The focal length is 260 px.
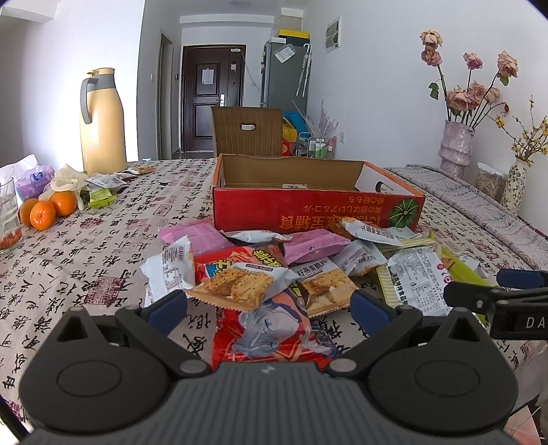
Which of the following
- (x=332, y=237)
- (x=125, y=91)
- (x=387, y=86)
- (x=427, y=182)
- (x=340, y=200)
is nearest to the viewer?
(x=332, y=237)

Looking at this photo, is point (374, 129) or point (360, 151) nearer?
point (374, 129)

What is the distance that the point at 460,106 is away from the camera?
21.73 inches

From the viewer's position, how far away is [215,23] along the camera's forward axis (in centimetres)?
342.6

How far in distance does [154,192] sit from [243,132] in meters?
0.892

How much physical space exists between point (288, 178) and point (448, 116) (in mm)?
690

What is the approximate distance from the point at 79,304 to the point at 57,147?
3339mm

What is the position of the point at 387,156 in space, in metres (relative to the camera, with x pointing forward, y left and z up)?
(1.387, -0.715, 0.438)

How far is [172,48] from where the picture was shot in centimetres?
319.8

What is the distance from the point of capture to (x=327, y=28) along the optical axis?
2.035 meters

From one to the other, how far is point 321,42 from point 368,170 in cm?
262.1

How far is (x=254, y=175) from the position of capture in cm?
53.7

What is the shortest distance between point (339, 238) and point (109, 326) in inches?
9.45

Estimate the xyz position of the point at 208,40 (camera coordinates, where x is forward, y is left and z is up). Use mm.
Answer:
(3662, 1109, 3446)

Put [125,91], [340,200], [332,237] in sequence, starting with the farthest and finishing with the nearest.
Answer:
1. [125,91]
2. [340,200]
3. [332,237]

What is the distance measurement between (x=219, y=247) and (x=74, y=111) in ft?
10.415

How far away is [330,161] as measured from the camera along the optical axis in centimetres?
54.6

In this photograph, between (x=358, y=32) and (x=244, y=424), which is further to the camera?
(x=358, y=32)

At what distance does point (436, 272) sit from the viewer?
21.0 cm

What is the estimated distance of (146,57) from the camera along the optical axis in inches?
89.01

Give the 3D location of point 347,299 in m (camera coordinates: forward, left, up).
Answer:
(0.219, -0.071, -0.064)

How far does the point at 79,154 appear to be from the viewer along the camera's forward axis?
2.343m

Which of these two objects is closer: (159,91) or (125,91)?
(125,91)
